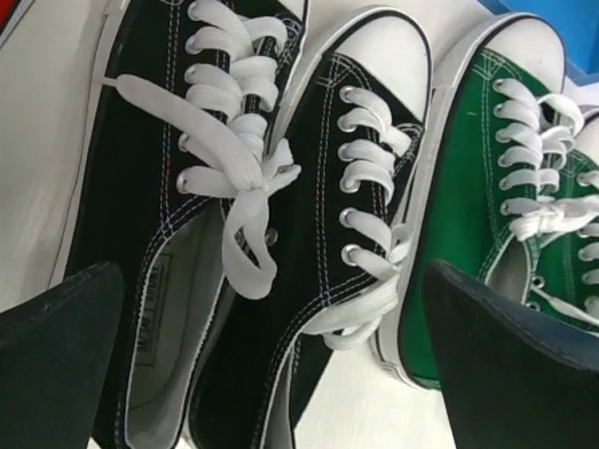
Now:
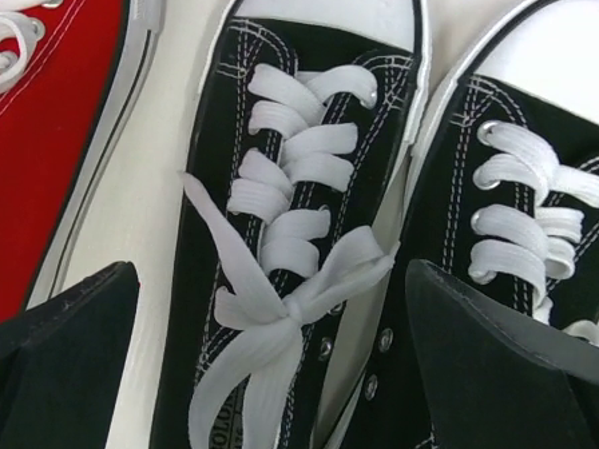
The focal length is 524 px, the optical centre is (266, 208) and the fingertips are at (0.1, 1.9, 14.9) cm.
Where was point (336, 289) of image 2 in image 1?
[279, 177]
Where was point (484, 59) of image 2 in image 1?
[341, 43]
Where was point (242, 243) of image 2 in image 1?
[228, 129]
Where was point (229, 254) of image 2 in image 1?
[216, 138]
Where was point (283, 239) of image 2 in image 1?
[247, 133]
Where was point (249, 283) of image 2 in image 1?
[239, 159]
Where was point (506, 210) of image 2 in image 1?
[368, 143]
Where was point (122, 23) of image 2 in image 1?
out of view
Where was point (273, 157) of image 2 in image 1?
[226, 72]
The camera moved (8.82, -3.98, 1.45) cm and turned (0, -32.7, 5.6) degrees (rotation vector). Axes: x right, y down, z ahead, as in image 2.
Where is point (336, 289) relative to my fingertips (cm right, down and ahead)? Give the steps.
Match in image 1: (279, 177)
Lens distortion: small
Without the rotation = (279, 177) rotated by (0, 32.7, -5.6) degrees = (616, 152)
Shift in x = 616 - 336 = 280 px
Pixels from centre = 616 - 266 = 350 px
Depth = (focal length * move right - pixels from centre * move ahead) / shift = (524 * 8.82 - 350 * 1.45) / 280 = (4621.68 - 507.5) / 280 = 4114.18 / 280 = 14.7 cm
Right of the camera = (x - centre x) * depth / focal length = (336 - 266) * 14.7 / 524 = 2.0 cm
Down from the camera = (y - centre y) * depth / focal length = (289 - 208) * 14.7 / 524 = 2.3 cm
From the fingertips = (right, down, depth) - fingertips = (2.0, 2.3, 14.7) - (0.1, 1.9, 14.9) = (1.9, 0.4, -0.2) cm
Between the fingers? yes
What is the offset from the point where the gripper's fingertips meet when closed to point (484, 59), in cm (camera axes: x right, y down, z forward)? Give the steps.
Match in image 1: (341, 43)
Lens distortion: small
Without the rotation = (341, 43) rotated by (0, 32.7, -5.6) degrees = (693, -32)
Shift in x = 693 - 484 = 209 px
Pixels from centre = 693 - 266 = 427 px
Depth = (focal length * move right - pixels from centre * move ahead) / shift = (524 * 8.82 - 427 * 1.45) / 209 = (4621.68 - 619.15) / 209 = 4002.53 / 209 = 19.2 cm
Right of the camera = (x - centre x) * depth / focal length = (484 - 266) * 19.2 / 524 = 8.0 cm
Down from the camera = (y - centre y) * depth / focal length = (59 - 208) * 19.2 / 524 = -5.5 cm
From the fingertips = (right, down, depth) - fingertips = (8.0, -5.5, 19.2) - (0.1, 1.9, 14.9) = (7.9, -7.4, 4.3) cm
Between the fingers? no
